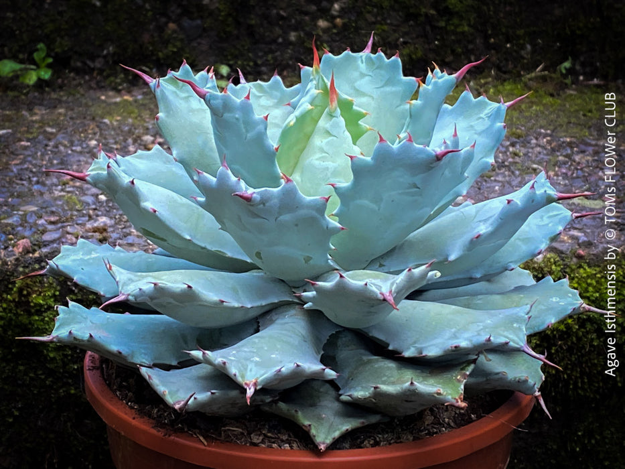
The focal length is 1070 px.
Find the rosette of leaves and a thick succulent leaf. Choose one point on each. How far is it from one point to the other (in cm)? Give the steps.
Rosette of leaves: at (319, 249), depth ~ 47.1 cm
Thick succulent leaf: at (137, 336), depth ~ 50.7 cm
Difference in the image plane ~ 9.6 cm
Depth difference = 50.7 - 47.1 = 3.6 cm
Total distance = sqrt(difference in the image plane**2 + depth difference**2) = sqrt(9.6**2 + 3.6**2) = 10.3 cm
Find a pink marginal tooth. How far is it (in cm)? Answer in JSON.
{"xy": [70, 173], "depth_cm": 48.4}
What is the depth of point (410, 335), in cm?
48.2
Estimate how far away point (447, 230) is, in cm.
51.8
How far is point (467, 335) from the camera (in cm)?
46.2
